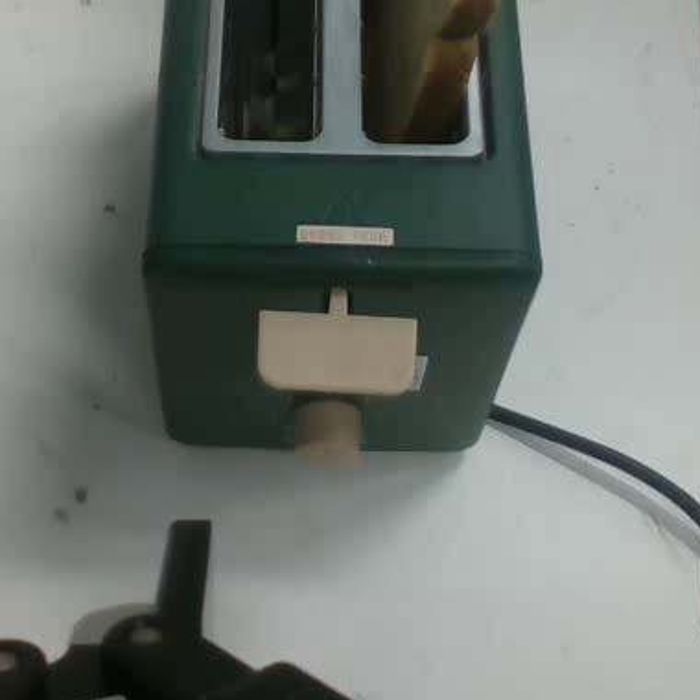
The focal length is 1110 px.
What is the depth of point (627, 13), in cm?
60.5
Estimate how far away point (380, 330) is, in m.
0.359
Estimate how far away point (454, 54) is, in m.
0.367
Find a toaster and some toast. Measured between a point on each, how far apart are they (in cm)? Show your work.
Toaster: at (339, 317), depth ≈ 36.0 cm
Toast: at (441, 4), depth ≈ 36.4 cm
Difference across the image ≈ 10.7 cm
Depth difference = 36.4 - 36.0 = 0.4 cm
Distance = √(difference across the image² + depth difference²) = √(10.7² + 0.4²) = 10.7 cm
